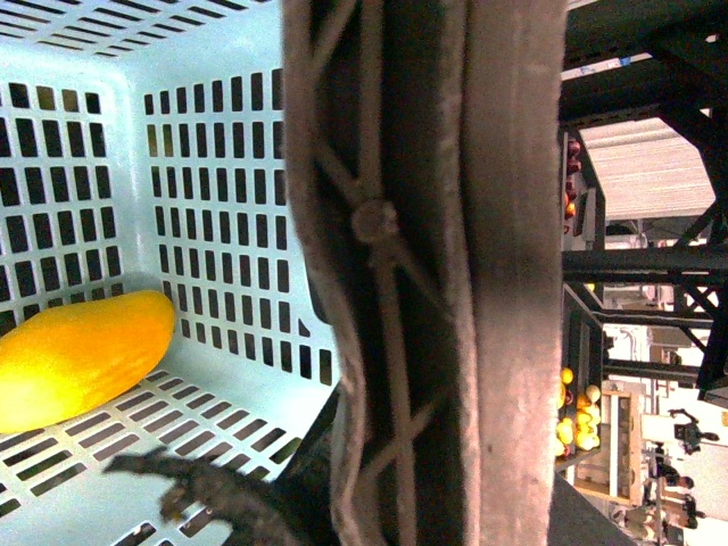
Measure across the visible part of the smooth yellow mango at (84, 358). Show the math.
Physical span ≈ 6.2 cm
Endpoints: (73, 304), (94, 407)
Span in pixels = √((94 - 73)² + (407 - 304)²) = 105 px
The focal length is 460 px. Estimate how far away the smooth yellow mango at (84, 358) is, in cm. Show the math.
Distance = focal length × physical span / span in pixels = 460 × 6.2 / 105 = 27.2 cm
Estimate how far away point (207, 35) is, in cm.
23.7
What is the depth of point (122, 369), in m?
0.273
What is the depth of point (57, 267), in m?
0.281
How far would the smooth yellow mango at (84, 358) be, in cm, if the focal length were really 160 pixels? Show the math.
Distance = focal length × physical span / span in pixels = 160 × 6.2 / 105 = 9.4 cm
